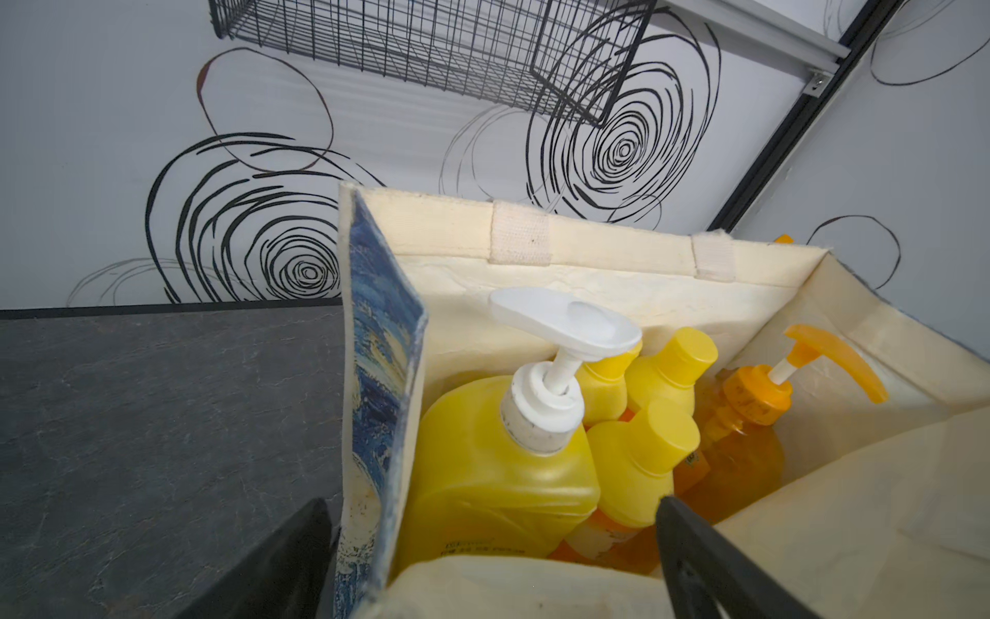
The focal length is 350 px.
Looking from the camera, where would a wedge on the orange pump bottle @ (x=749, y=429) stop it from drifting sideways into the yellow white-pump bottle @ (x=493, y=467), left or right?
left
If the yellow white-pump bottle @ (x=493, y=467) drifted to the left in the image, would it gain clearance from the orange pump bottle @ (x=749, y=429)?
yes
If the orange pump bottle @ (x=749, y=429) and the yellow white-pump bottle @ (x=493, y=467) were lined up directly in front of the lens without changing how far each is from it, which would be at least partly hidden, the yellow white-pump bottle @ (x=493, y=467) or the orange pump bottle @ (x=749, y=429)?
the orange pump bottle
